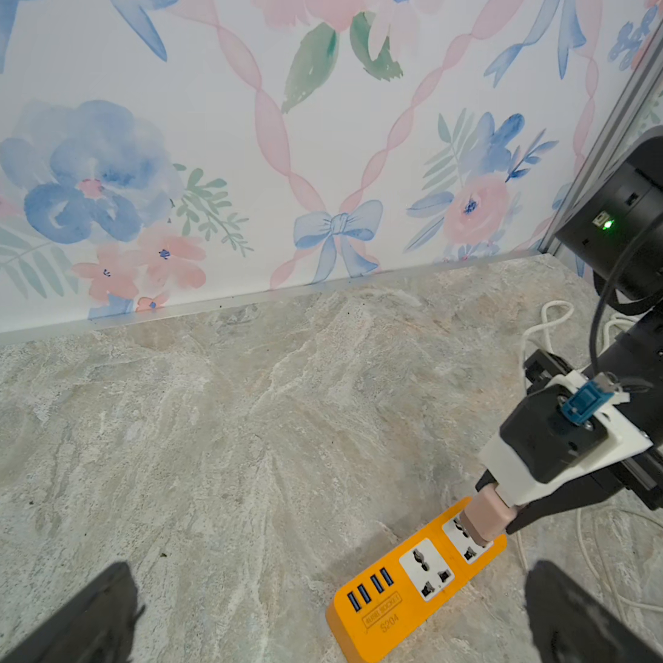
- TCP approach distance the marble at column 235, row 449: 251 mm
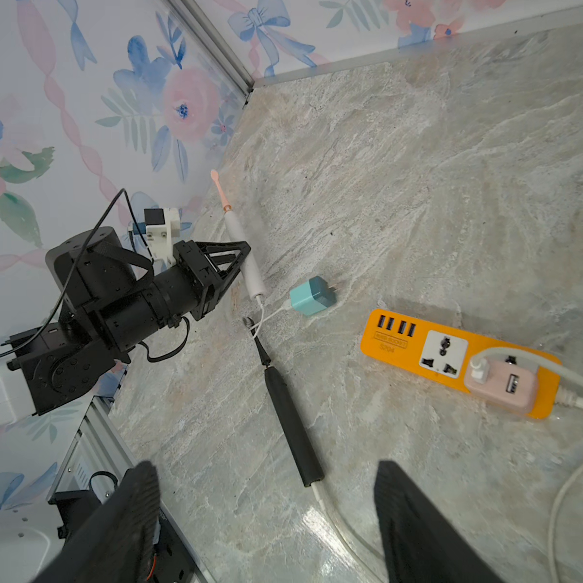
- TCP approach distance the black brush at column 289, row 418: 220 mm
